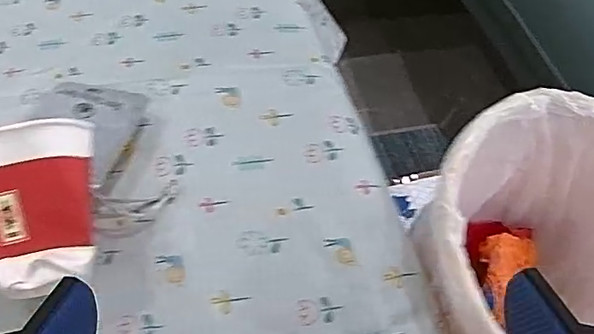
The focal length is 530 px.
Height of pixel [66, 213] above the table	41mm
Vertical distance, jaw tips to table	151mm
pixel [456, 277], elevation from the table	28mm
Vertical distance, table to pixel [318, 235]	0mm
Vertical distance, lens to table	273mm
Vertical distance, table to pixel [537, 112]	21mm
